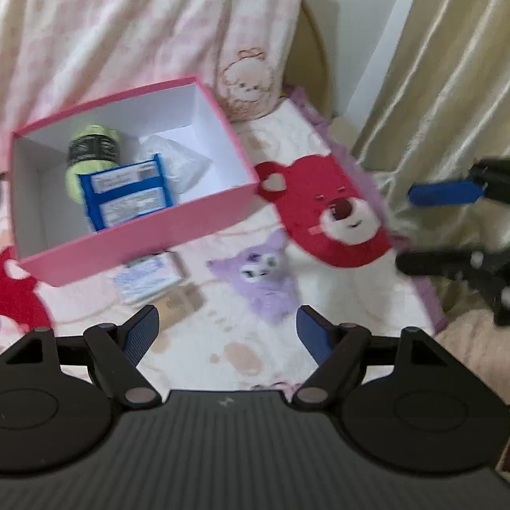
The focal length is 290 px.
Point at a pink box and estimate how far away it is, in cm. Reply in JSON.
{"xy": [177, 105], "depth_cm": 41.2}
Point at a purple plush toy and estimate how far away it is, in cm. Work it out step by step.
Pixel: (259, 275)
Edge pixels: (246, 249), (279, 322)
Size in the image = √((279 - 246)² + (322 - 249)²) = 80 px
Real size ≈ 10.1 cm
Depth = focal length · real size / size in the image = 290 · 10.1 / 80 = 36.6 cm
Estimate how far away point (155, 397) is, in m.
0.061
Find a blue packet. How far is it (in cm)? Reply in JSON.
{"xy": [120, 193], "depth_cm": 34.8}
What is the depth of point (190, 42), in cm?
35.0
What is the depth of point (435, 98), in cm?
49.7
